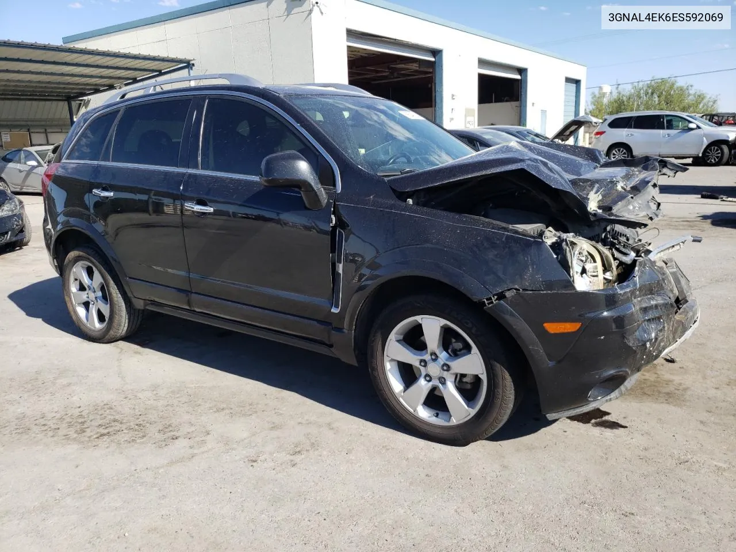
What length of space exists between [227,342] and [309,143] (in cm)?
212

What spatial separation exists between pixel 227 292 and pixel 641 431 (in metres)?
2.63

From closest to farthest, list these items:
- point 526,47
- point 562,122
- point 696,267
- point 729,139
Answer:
point 696,267 < point 729,139 < point 526,47 < point 562,122

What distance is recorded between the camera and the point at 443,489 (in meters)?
2.84

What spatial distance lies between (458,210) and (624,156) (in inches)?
829

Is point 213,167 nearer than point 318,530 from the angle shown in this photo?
No

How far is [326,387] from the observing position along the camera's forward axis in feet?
13.2

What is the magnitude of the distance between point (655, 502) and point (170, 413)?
272cm

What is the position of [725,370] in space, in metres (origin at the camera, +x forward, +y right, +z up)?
(4.04, 2.42, -0.64)

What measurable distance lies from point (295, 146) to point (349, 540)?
2.19 m

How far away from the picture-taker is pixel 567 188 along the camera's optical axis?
3002mm

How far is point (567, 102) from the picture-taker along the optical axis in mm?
35969

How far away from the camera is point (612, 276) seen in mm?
3094

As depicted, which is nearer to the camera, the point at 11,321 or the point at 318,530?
the point at 318,530

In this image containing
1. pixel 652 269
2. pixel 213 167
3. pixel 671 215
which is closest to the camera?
pixel 652 269

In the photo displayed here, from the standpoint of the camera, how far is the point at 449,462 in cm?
307

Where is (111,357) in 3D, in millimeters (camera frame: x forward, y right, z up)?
(4707, -2020, -640)

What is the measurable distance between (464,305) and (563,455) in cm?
95

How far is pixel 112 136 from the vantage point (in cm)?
469

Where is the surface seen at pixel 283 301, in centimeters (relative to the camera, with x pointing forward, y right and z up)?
(365, -52, -16)

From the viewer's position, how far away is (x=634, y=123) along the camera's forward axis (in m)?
21.3

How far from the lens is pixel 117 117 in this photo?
15.5ft

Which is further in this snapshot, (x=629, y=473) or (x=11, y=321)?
(x=11, y=321)
